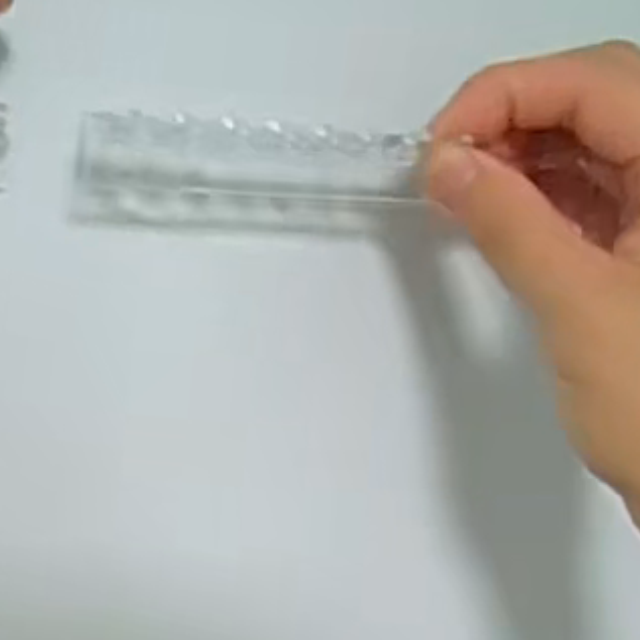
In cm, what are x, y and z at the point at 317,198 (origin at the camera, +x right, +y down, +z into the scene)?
(-0.1, -3.1, 31.4)

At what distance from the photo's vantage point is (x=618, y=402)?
265 mm

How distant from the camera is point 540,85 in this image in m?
0.28

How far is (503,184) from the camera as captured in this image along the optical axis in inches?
10.94

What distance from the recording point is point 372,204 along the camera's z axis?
0.32 meters

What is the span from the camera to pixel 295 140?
0.30 metres

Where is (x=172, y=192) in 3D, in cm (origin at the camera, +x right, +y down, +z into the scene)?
(-3.5, -3.0, 29.1)

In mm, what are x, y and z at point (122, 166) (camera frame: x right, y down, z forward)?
(-46, -35, 281)

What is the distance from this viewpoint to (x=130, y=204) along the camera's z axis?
285 mm

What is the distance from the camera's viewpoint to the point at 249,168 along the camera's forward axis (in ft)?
0.98

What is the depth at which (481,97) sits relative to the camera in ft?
0.93

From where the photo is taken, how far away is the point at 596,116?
0.899ft
